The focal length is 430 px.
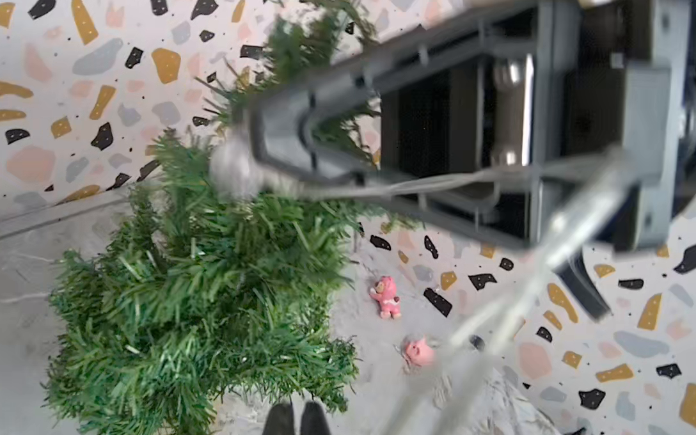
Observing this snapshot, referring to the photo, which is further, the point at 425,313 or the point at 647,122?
the point at 425,313

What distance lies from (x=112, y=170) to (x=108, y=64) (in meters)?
0.17

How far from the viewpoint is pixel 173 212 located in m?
0.27

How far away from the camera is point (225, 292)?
27.6cm

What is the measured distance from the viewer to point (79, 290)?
0.26 m

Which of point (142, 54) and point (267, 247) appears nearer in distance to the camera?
point (267, 247)

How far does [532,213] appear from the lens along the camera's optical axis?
0.13 meters

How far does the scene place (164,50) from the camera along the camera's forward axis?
0.53 meters

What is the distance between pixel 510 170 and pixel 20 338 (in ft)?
1.65

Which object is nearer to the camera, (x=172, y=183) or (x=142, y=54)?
(x=172, y=183)

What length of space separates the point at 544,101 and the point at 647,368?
2.394ft

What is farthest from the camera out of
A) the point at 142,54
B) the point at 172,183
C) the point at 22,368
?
the point at 142,54

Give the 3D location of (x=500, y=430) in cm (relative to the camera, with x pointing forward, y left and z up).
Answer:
(67.8, -21.6, -28.4)

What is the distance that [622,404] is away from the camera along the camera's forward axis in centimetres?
73.7

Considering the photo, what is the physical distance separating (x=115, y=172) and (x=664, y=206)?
0.65 metres

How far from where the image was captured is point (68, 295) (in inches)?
10.04

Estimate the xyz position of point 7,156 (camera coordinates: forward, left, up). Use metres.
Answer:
(0.453, 0.392, 0.066)

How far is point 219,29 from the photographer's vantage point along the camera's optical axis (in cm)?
58.8

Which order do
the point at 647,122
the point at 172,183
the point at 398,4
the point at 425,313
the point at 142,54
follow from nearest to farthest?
1. the point at 647,122
2. the point at 172,183
3. the point at 142,54
4. the point at 398,4
5. the point at 425,313

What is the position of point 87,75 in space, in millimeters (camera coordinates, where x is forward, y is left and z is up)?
(468, 308, 158)

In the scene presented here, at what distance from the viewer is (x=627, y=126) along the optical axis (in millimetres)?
115

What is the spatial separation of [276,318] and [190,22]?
43.8cm

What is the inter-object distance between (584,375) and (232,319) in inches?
26.29
